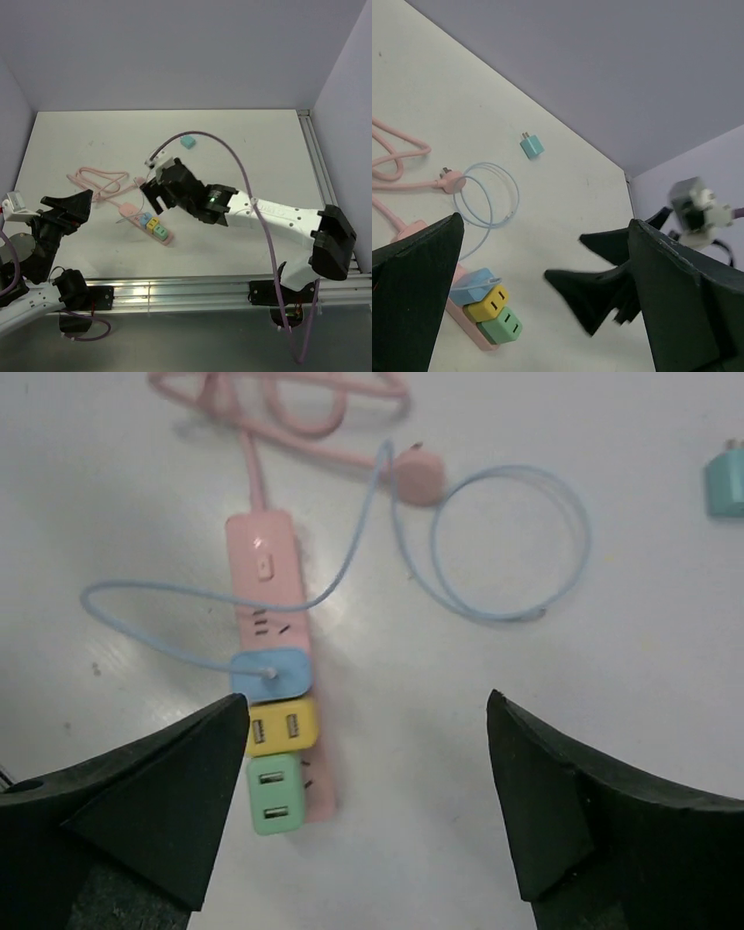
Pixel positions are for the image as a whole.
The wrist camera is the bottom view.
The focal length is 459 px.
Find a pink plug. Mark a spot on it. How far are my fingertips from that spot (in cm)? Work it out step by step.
Where the fingertips would meet: at (364, 705), depth ~ 14.9 cm
Pink plug: at (418, 474), depth ~ 31.0 cm
Forward = object depth - fingertip depth = 31.0 - 14.9 = 16.1 cm
Right of the fingertips ~ 3.0 cm
Down from the fingertips ~ -13.6 cm
Straight-line distance = sqrt(forward**2 + right**2 + down**2) = sqrt(16.1**2 + 3.0**2 + (-13.6)**2) = 21.3 cm
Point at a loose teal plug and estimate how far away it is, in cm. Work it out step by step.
Pixel: (725, 485)
Edges: (723, 451), (723, 517)
Size in the image = 517 - 451 = 66 px
True size ~ 5.1 cm
Distance from the camera = focal length * true size / size in the image = 459 * 5.1 / 66 = 35.5 cm
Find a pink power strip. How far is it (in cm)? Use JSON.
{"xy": [269, 560], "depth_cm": 28.8}
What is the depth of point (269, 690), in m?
0.237
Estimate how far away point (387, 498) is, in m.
0.328
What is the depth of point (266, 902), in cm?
29.4
